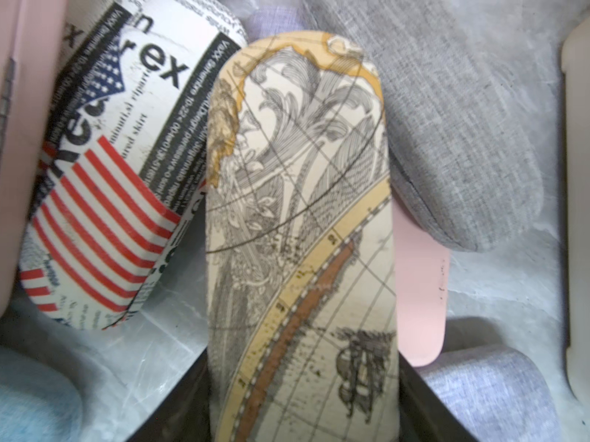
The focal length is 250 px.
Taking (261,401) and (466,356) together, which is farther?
(466,356)

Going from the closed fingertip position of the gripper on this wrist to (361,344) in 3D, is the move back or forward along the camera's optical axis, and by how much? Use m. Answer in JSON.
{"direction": "back", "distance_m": 0.032}

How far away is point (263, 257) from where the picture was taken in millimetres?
69

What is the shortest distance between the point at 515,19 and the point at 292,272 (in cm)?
27.6

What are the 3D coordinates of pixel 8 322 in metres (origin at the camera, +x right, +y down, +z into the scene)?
(-0.154, 0.051, 0.137)

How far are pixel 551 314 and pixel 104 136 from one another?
284 mm

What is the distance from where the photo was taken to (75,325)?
118mm

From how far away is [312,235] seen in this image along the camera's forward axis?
68mm

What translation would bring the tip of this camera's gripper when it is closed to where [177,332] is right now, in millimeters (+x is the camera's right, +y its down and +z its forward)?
(-70, 11, 49)

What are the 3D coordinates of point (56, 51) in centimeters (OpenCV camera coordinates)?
(-9.4, -6.3, 9.9)

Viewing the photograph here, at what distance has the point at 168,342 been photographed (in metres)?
0.144

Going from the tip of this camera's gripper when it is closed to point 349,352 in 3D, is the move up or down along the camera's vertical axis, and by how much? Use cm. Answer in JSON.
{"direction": "up", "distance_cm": 1.8}

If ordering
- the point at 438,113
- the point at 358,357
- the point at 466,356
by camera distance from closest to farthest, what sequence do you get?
the point at 358,357 < the point at 438,113 < the point at 466,356

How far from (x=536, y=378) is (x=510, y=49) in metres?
0.220

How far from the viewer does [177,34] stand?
0.342ft

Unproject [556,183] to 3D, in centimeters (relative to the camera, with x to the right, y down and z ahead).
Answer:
(19.6, -2.6, 18.1)

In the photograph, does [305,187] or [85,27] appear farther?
[85,27]

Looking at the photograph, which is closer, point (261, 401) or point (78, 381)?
point (261, 401)

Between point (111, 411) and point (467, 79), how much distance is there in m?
0.236

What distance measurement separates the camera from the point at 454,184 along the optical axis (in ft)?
0.332

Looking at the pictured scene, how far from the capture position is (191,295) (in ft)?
0.485

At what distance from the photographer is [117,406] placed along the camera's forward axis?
0.138 m

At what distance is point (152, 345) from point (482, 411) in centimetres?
18.2

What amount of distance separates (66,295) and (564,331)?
298 millimetres

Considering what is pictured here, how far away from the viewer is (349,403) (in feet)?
0.203

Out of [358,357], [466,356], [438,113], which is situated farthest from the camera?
[466,356]

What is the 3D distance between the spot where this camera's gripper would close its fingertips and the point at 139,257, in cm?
8.0
